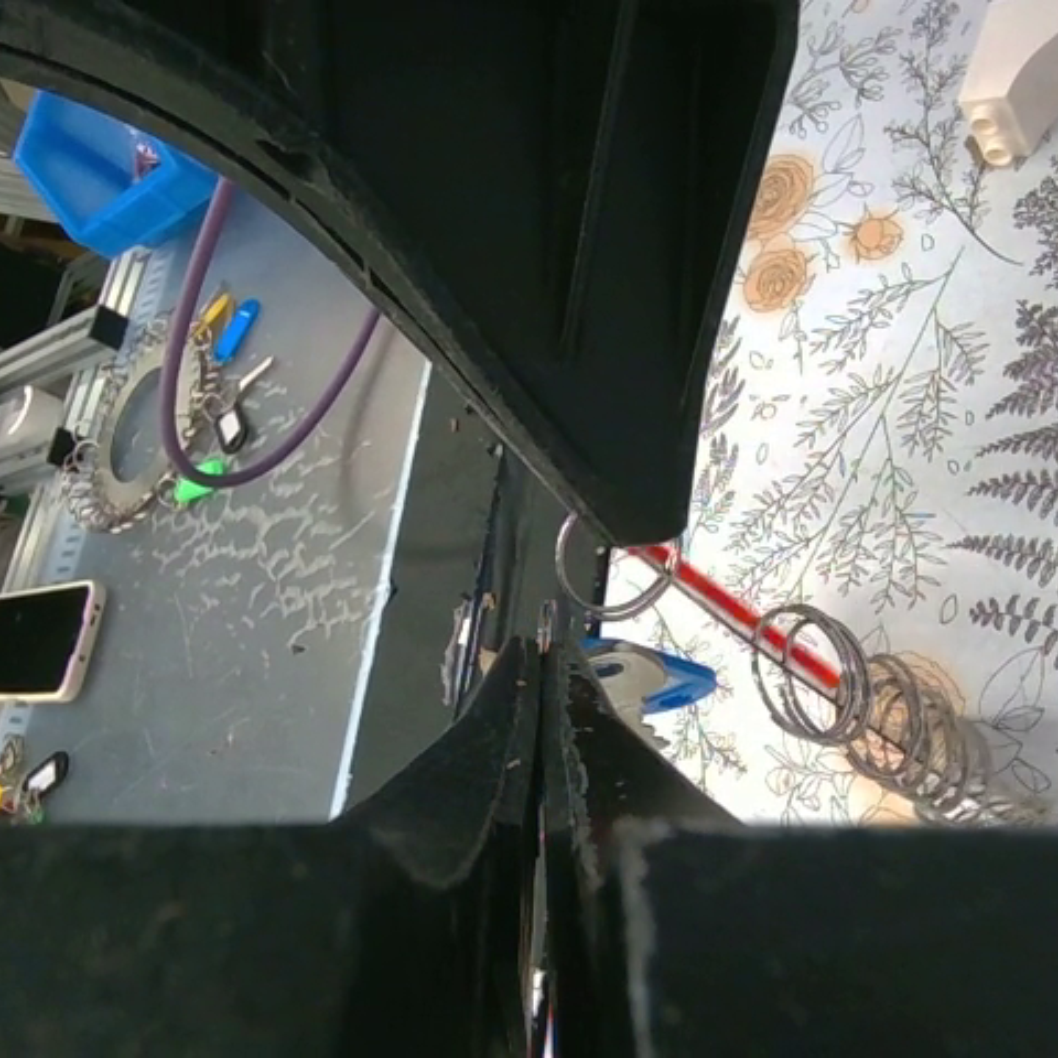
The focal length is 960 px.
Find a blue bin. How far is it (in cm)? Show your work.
Location: (122, 210)
Edges: (18, 141), (183, 224)
Span in the image = √((183 − 18)² + (224 − 141)²) = 185 px
Actual span ≈ 14.5 cm
Distance from the camera = focal length × actual span ÷ span in the image = 960 × 14.5 ÷ 185 = 75.2 cm
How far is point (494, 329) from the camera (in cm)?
12.8
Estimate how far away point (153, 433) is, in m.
0.660
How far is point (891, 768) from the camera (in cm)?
27.9
